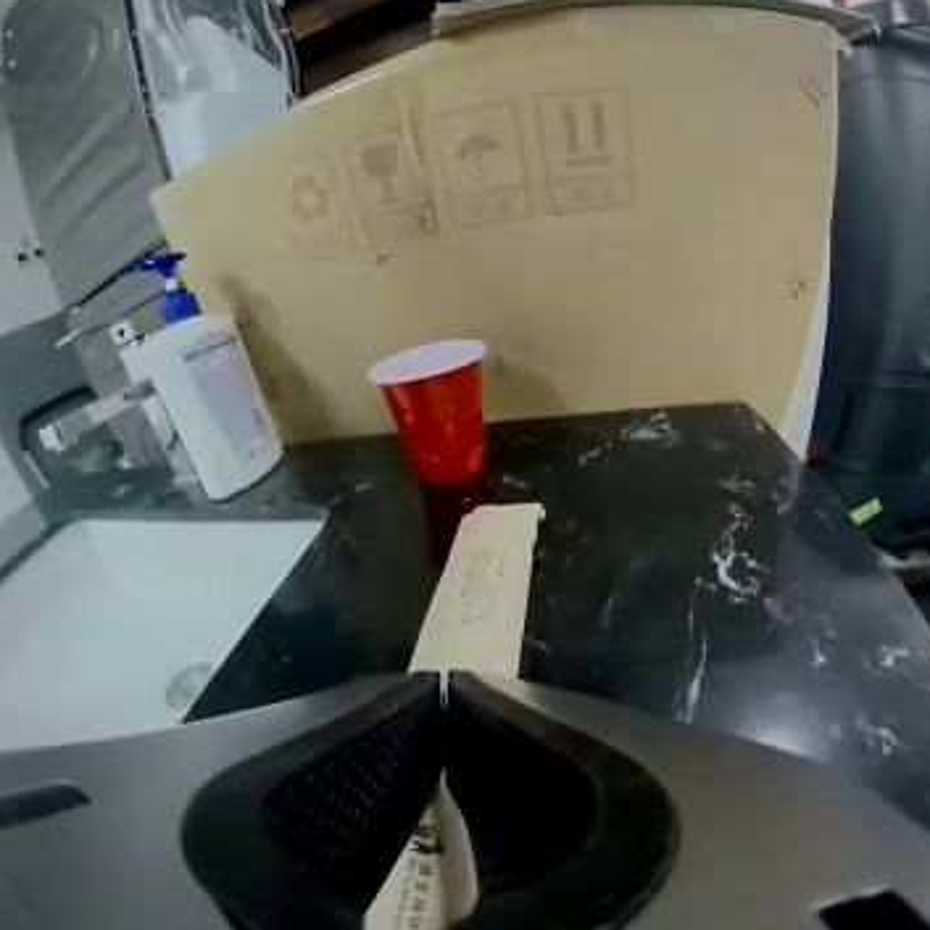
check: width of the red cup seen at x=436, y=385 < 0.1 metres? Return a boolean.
true

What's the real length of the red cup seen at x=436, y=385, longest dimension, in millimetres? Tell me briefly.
Taking its longest dimension, the red cup seen at x=436, y=385 measures about 92 millimetres.

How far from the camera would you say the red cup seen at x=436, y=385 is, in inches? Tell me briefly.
In camera coordinates, the red cup seen at x=436, y=385 has a depth of 8.8 inches.

